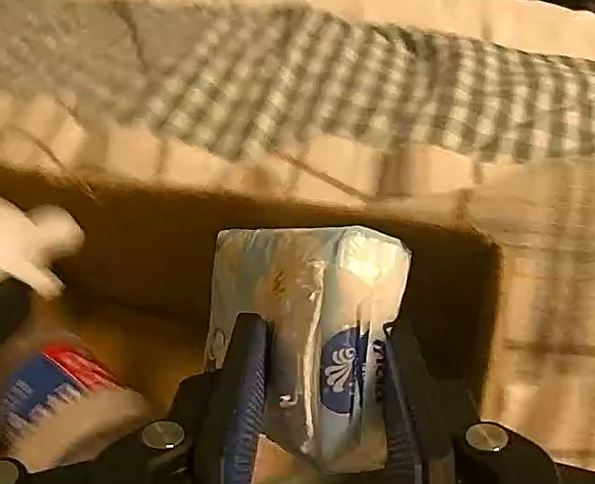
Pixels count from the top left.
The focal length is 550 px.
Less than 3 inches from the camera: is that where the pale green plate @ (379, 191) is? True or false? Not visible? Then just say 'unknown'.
unknown
Pick the nearer of pixel (337, 317) and pixel (524, 226).
Pixel (337, 317).
Depth-wise, pixel (562, 162) or the tissue pack @ (312, 314): which comes first? Not visible? Then just say 'unknown'.
The tissue pack @ (312, 314).
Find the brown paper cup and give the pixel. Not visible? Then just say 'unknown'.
unknown
